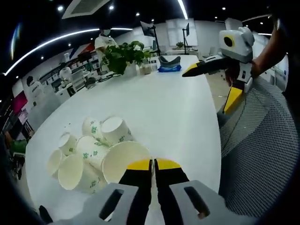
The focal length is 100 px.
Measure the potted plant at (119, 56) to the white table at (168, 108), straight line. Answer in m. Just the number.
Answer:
0.516
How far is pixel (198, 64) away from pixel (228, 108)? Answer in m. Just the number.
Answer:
0.148
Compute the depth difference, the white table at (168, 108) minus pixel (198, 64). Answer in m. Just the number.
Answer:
0.128
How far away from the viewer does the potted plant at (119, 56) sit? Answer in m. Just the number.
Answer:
0.571
